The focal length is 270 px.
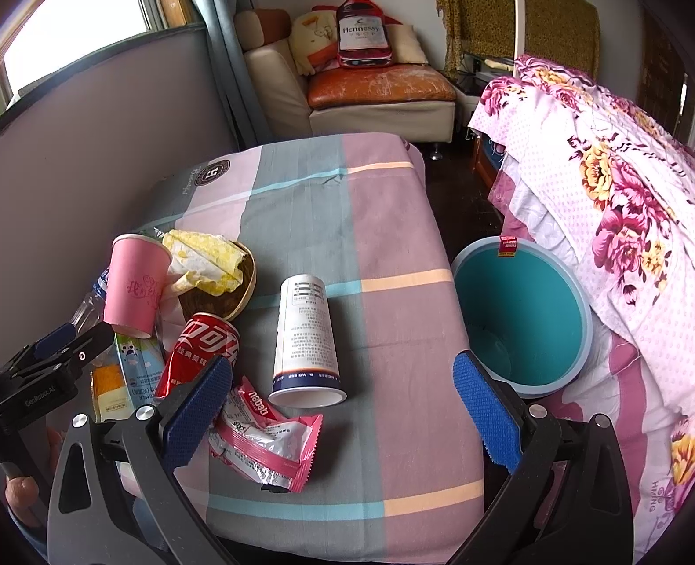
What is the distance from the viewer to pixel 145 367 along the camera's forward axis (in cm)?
20.1

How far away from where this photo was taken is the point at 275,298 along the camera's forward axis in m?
0.280

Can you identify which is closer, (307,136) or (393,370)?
(393,370)

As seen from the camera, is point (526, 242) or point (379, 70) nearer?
point (526, 242)

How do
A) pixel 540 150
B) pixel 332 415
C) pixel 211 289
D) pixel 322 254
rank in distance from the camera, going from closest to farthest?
pixel 332 415 → pixel 211 289 → pixel 322 254 → pixel 540 150

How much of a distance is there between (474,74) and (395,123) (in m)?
0.945

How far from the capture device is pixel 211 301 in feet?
0.893

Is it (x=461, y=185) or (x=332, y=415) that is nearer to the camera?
(x=332, y=415)

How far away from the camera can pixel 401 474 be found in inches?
6.83

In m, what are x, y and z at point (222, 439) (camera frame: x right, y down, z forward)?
(-0.100, 0.127, 0.174)

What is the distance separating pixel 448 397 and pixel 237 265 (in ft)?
0.790

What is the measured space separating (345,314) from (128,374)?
22.6 centimetres

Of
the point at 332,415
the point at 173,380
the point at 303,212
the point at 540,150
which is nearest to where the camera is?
the point at 173,380

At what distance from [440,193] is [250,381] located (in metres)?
1.135

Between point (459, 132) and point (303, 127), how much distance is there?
87.8 centimetres

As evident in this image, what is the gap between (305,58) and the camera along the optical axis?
992mm

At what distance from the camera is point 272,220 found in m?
0.349

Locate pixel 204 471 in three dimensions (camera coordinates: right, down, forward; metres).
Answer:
(-0.133, 0.178, 0.182)

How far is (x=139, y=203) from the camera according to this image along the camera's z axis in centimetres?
47.3

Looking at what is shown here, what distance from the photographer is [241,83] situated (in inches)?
31.25

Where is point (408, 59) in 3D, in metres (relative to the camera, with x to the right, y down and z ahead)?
(0.321, -1.150, 1.017)

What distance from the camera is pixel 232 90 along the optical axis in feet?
2.675

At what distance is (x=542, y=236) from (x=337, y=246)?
483 mm
